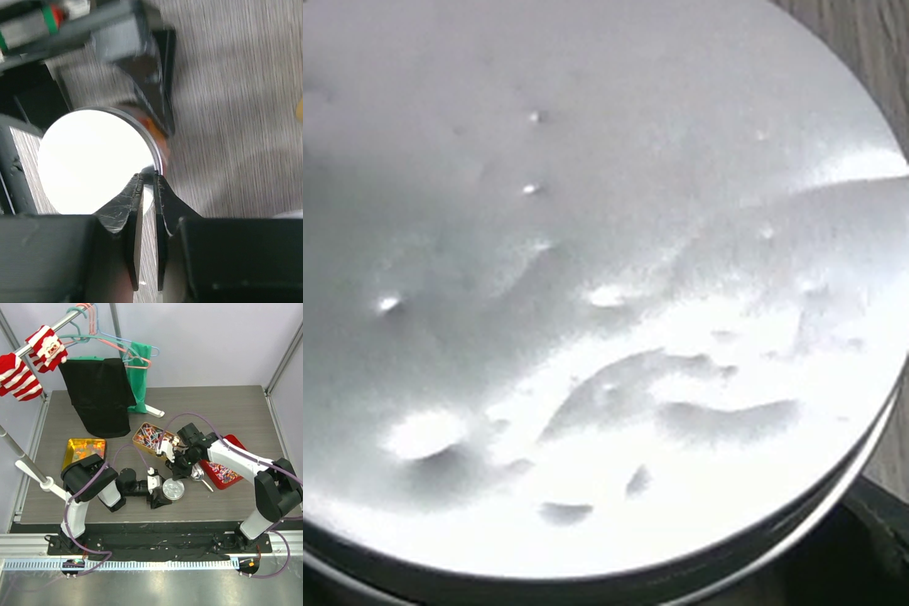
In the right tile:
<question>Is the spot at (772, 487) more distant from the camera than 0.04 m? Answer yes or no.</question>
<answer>Yes.</answer>
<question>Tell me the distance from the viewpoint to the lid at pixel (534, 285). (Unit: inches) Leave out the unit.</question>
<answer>3.7</answer>
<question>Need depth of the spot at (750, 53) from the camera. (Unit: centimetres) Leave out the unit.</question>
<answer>11.1</answer>
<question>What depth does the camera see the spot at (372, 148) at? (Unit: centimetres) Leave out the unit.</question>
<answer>10.3</answer>
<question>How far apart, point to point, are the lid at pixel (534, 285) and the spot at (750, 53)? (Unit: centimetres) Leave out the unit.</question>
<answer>3.9</answer>
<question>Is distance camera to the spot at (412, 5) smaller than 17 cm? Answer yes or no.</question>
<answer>Yes.</answer>
